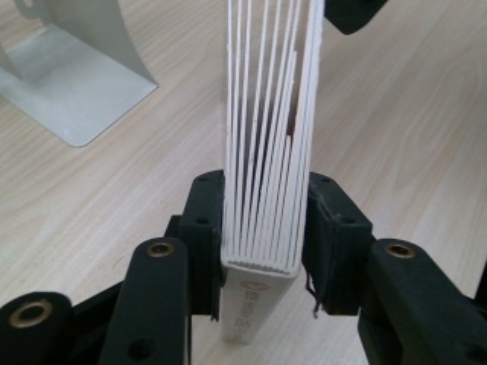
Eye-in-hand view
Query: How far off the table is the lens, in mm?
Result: The camera is at 197mm.
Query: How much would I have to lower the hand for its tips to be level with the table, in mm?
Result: The tips are 96mm up.
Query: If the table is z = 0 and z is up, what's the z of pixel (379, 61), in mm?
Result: Its height is 0mm.
